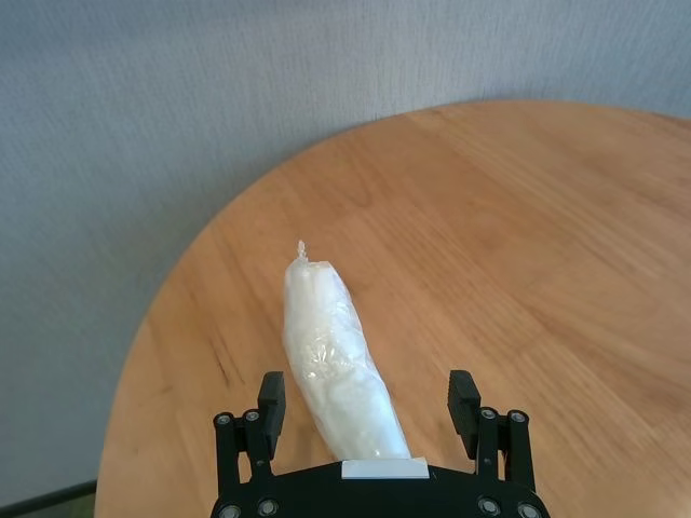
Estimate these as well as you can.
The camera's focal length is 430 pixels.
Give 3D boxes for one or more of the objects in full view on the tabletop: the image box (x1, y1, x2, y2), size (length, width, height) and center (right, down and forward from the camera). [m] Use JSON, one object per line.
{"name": "white plastic-wrapped roll", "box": [284, 242, 410, 460], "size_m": [0.125, 0.043, 0.049], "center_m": [-0.008, 0.059, 0.241]}

